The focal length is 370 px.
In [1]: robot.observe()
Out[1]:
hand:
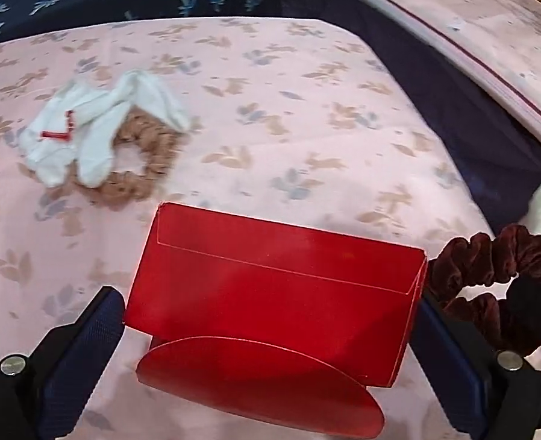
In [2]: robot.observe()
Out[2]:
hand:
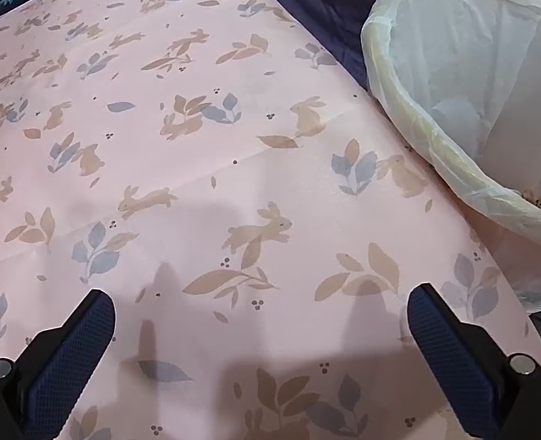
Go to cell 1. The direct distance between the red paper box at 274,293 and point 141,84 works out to 0.193 m.
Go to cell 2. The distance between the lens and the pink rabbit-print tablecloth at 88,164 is 0.184 m.
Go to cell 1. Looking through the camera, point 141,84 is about 0.235 m away.
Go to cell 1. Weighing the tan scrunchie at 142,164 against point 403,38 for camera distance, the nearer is the tan scrunchie at 142,164.
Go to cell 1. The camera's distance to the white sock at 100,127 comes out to 0.226 m.
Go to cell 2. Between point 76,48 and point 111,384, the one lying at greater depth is point 76,48.
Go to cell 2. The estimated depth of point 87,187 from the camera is 0.177 m.
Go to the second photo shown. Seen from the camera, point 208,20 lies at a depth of 0.239 m.
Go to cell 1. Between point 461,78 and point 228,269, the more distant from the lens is point 461,78.
